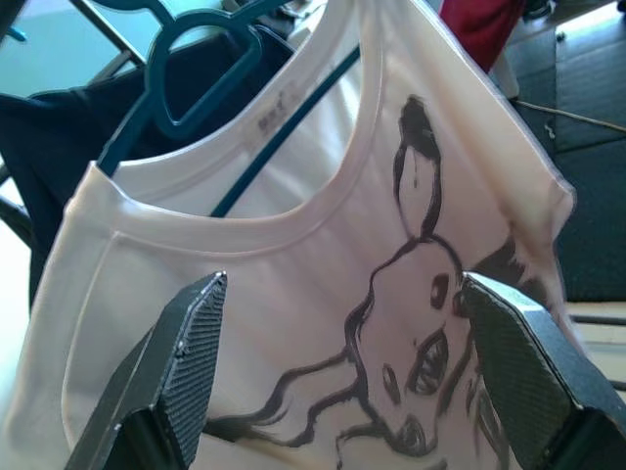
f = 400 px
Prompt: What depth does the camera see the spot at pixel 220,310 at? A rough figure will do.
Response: 0.11 m.

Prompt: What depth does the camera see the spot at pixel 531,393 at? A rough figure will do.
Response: 0.08 m.

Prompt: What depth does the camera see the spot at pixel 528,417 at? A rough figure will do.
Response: 0.08 m.

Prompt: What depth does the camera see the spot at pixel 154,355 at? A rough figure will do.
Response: 0.08 m.

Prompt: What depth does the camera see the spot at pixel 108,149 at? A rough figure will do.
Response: 0.17 m.

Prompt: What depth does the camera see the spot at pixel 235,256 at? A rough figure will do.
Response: 0.21 m.

